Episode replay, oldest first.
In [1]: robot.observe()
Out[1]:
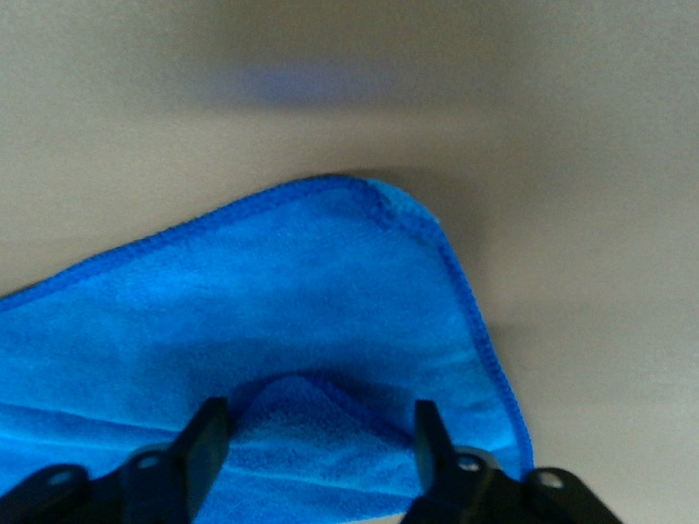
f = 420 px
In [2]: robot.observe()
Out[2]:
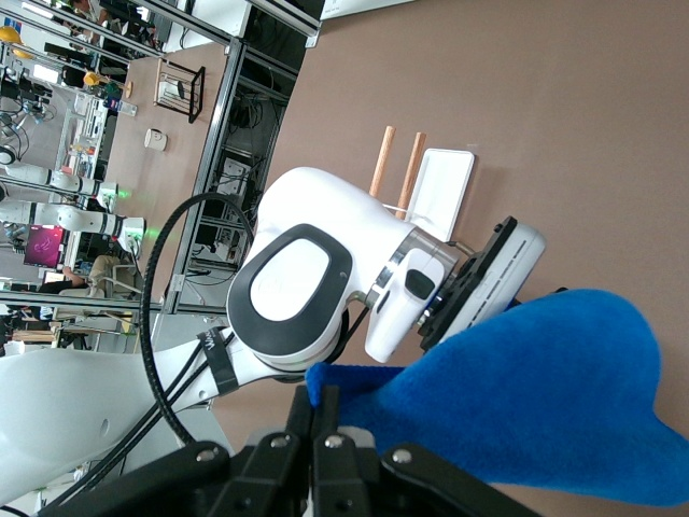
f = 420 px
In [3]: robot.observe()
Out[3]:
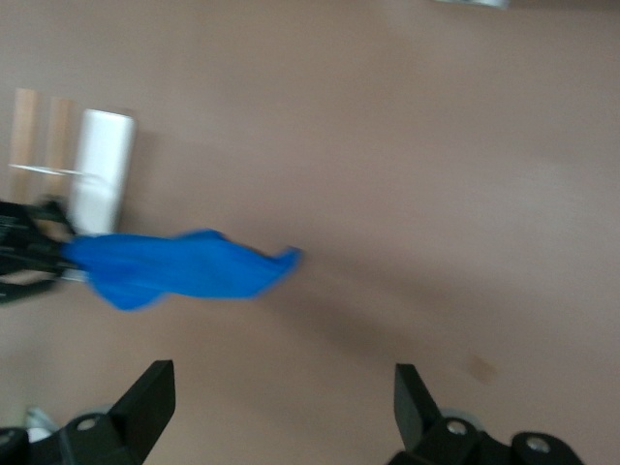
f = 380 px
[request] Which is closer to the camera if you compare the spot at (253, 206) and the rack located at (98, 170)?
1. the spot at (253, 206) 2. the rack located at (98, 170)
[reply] 1
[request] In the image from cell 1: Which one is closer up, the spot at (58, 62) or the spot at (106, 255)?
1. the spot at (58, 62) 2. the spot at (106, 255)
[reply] 1
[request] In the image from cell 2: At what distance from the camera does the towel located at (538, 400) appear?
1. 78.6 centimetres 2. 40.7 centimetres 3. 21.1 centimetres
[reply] 3
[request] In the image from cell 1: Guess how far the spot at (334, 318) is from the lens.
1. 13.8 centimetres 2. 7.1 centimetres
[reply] 1
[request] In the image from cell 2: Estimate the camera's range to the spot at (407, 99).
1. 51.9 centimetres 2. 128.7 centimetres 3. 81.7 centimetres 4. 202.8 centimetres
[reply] 3
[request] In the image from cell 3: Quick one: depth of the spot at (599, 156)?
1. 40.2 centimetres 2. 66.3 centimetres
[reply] 1
